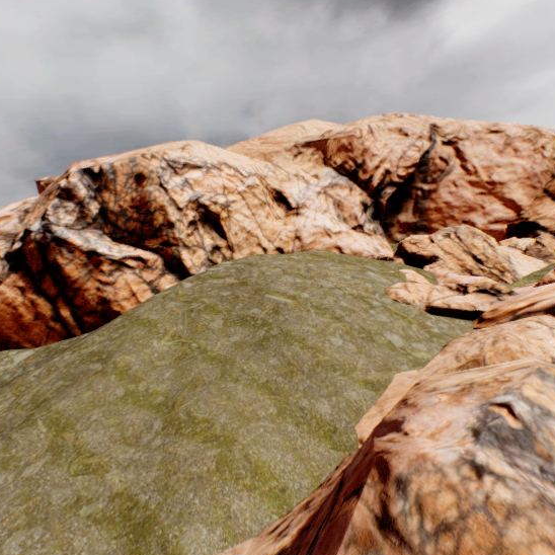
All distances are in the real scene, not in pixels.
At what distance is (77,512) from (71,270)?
18856 millimetres

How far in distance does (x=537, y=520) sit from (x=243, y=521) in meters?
8.00

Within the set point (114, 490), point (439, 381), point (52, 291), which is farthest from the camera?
point (52, 291)

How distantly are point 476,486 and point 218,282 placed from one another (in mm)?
21309

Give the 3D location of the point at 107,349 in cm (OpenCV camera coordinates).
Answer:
(-931, 395, 1789)

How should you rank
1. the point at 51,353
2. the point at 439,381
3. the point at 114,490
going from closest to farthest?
the point at 439,381, the point at 114,490, the point at 51,353

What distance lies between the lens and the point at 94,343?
1910 cm

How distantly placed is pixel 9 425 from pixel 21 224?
19709mm

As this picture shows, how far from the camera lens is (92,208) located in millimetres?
26672

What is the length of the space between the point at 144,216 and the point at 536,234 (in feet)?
127

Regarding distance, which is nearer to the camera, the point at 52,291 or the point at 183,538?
the point at 183,538

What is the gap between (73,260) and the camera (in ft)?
78.8

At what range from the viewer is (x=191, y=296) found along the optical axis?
2221 cm

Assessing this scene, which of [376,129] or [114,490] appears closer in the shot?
[114,490]

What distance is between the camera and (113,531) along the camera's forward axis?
29.2 feet

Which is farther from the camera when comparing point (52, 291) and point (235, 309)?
point (52, 291)

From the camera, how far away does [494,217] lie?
121ft

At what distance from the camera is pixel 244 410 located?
12.3 metres

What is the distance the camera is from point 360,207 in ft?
120

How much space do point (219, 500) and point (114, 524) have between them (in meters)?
2.92

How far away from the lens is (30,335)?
989 inches

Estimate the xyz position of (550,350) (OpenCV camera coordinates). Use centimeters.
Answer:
(947, 253, 1130)

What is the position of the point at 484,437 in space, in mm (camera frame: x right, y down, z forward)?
(2335, 1792, 3695)
